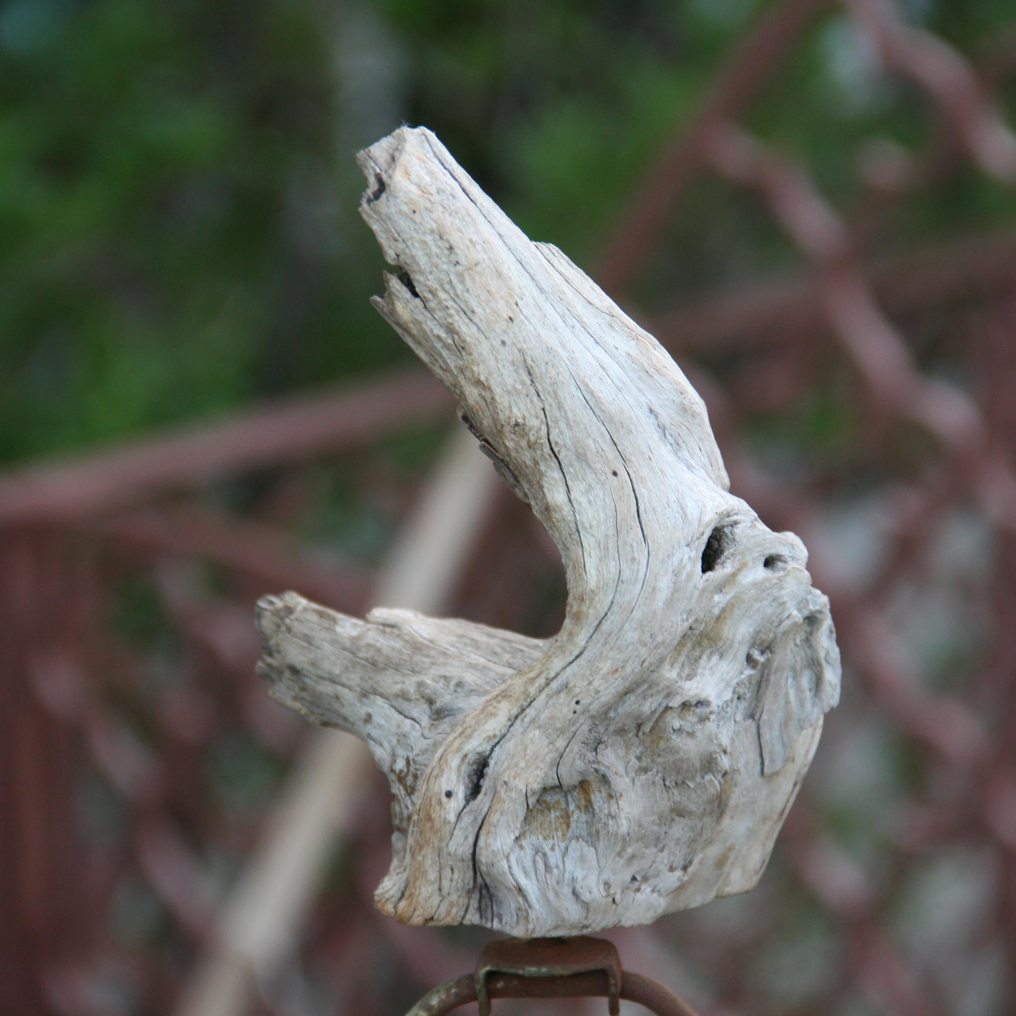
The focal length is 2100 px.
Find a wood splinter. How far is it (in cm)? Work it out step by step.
Pixel: (636, 646)
Edge pixels: (429, 134), (624, 920)
Size in pixels = sqrt((624 - 429)^2 + (920 - 134)^2) = 810 px
Real size ≈ 18.0 cm
Distance from the camera = focal length * real size / size in pixels = 2100 * 18.0 / 810 = 46.7 cm
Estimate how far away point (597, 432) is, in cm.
46.5
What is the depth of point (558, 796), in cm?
47.1
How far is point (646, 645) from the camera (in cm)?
46.1
